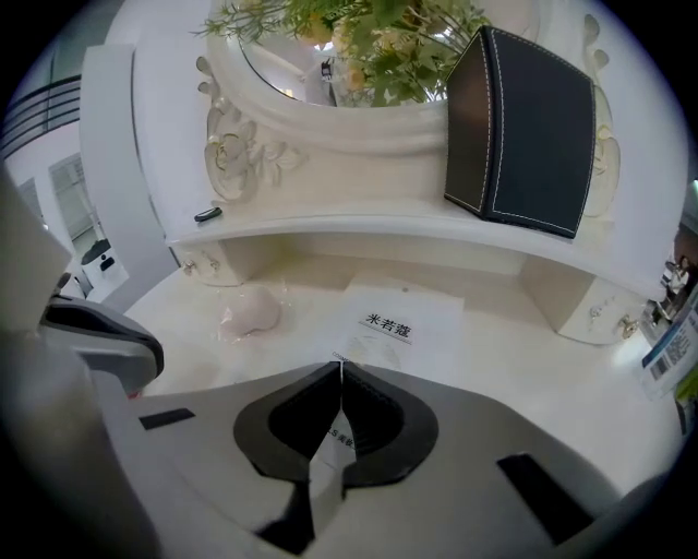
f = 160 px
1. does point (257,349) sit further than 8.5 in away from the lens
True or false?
false
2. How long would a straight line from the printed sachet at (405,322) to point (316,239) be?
7.1 in
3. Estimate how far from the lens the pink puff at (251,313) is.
5.1 in
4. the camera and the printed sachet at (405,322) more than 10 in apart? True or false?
false
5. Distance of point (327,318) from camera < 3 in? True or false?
false
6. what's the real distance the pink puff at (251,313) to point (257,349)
1.3 in
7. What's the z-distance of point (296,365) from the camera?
4.6 in
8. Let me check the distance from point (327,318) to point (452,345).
4.4 in
